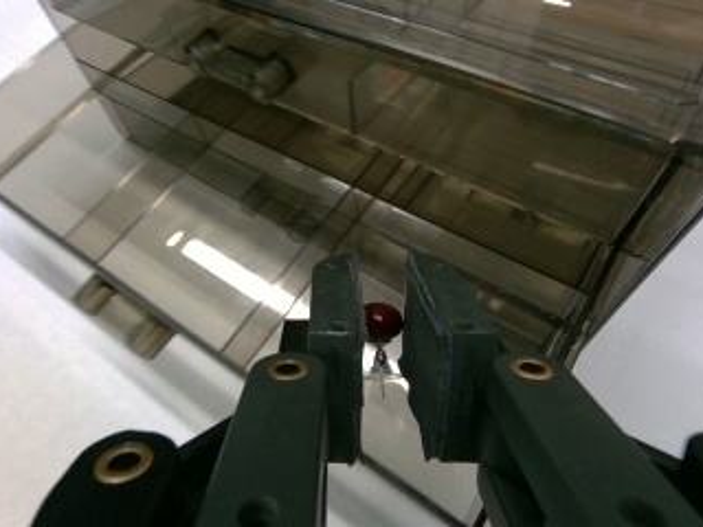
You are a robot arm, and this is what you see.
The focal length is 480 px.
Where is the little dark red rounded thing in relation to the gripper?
Between the gripper's two fingers
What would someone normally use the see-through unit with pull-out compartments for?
Storing and organizing small items
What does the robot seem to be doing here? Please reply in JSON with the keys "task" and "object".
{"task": "picking up a small object from, or placing it into, an open clear drawer", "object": "small item with a dark red rounded top and a thin metal part"}
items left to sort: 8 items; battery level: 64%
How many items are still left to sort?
There are 8 items left to sort.
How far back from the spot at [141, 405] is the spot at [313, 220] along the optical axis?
37 millimetres
